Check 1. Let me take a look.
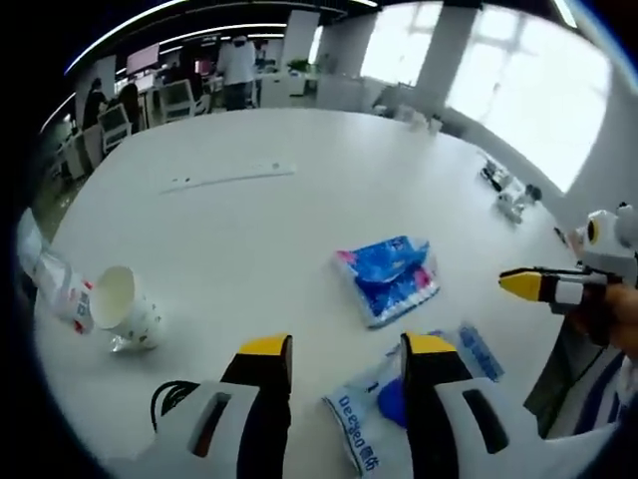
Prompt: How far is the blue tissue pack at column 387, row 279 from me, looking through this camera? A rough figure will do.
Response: About 25 cm.

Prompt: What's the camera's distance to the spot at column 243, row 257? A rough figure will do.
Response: About 26 cm.

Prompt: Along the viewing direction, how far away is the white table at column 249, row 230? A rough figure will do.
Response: About 29 cm.

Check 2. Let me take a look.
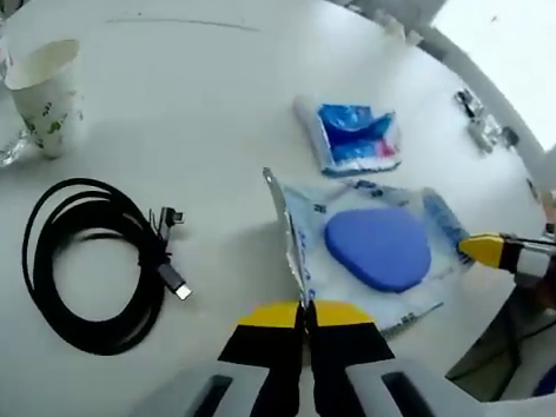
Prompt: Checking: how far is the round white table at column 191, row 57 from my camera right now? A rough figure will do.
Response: About 27 cm.

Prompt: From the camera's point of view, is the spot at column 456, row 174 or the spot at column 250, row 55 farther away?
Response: The spot at column 456, row 174.

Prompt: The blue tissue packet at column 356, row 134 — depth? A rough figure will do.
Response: About 27 cm.

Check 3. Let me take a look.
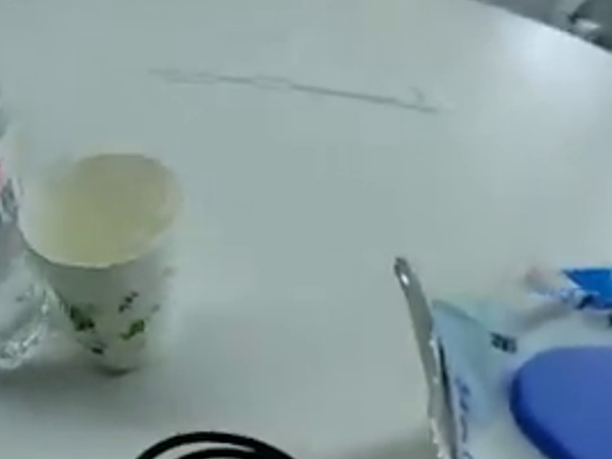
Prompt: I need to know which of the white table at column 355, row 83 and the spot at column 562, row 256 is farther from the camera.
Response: The white table at column 355, row 83.

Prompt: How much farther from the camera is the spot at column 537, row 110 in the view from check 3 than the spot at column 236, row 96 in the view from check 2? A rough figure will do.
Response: 29 cm.

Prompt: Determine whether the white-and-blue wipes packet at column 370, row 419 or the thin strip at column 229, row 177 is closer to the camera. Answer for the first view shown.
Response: The white-and-blue wipes packet.

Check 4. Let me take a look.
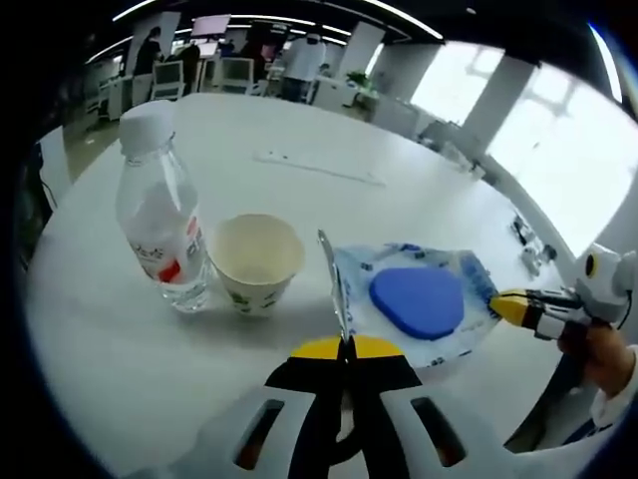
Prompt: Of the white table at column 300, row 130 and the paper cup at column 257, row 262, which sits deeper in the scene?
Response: The white table.

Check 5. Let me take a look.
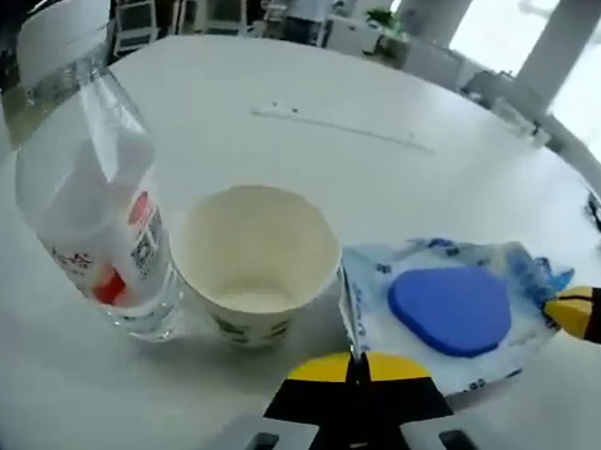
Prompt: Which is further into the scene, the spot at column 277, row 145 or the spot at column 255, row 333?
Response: The spot at column 277, row 145.

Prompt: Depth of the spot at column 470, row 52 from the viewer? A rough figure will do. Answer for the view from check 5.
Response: About 259 cm.

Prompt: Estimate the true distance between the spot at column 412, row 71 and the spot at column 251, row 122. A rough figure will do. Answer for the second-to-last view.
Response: About 464 cm.

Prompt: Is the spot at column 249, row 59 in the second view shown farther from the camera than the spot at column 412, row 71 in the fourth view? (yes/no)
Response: No.

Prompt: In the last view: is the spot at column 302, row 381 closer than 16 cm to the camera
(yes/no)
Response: Yes.

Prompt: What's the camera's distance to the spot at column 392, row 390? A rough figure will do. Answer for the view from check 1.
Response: About 17 cm.

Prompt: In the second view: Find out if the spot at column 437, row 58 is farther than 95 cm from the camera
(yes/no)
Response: Yes.

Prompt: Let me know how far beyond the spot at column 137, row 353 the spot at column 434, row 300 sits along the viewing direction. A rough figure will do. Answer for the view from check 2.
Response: About 5 cm.

